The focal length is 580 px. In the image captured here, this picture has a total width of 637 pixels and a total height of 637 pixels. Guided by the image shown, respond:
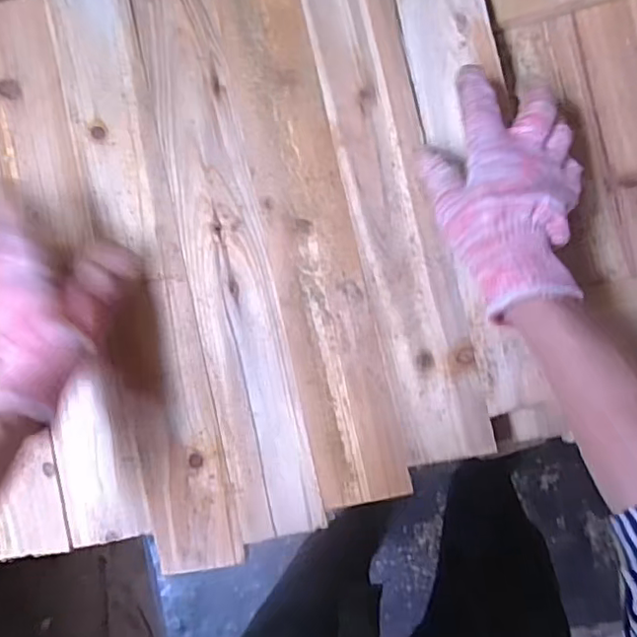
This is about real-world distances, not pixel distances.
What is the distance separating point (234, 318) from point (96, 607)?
1.989 m

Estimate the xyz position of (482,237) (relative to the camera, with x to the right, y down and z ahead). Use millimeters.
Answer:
(109, -54, 388)

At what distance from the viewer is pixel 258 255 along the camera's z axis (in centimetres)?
47.6

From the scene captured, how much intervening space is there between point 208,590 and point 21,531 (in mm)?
860

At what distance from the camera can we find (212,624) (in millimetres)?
1225

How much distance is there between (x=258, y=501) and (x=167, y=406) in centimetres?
10.9

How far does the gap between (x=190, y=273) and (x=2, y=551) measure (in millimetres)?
289

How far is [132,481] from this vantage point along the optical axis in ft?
1.559

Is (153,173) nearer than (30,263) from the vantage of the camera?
No

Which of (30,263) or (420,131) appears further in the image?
(420,131)

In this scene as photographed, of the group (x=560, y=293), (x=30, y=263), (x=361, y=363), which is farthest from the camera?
(x=361, y=363)

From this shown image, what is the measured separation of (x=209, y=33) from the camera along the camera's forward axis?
0.488m

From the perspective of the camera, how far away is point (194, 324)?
18.79 inches

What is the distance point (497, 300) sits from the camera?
380 mm

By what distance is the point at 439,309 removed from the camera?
18.32 inches

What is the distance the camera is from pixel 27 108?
1.627 feet

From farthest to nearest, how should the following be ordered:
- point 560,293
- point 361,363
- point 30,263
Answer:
point 361,363
point 30,263
point 560,293

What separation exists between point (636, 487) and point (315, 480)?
233mm

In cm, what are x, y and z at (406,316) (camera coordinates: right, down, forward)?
(7.1, -0.2, 46.5)

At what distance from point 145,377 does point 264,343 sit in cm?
10.5

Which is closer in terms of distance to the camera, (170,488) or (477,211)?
(477,211)

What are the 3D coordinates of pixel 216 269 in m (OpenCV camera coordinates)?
(-0.086, -0.041, 0.478)

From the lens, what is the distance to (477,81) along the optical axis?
42.1 centimetres
